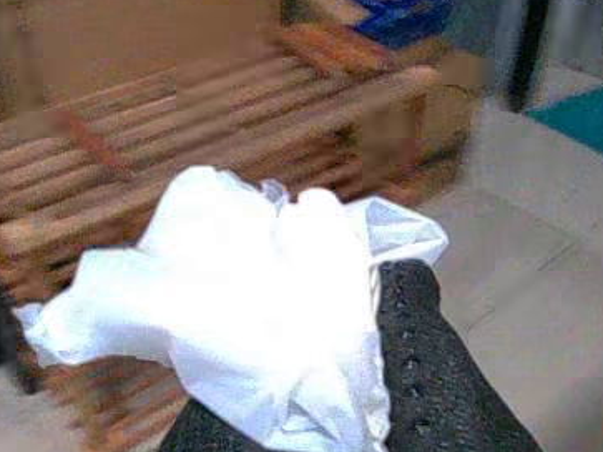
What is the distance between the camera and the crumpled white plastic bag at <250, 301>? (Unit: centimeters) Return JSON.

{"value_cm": 7.2}

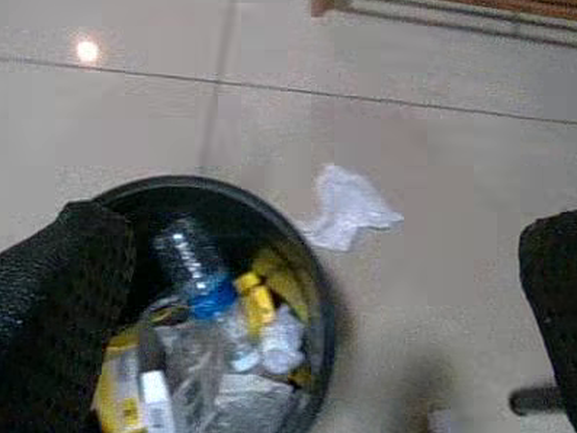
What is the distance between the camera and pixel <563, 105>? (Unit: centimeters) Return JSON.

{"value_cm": 79.5}

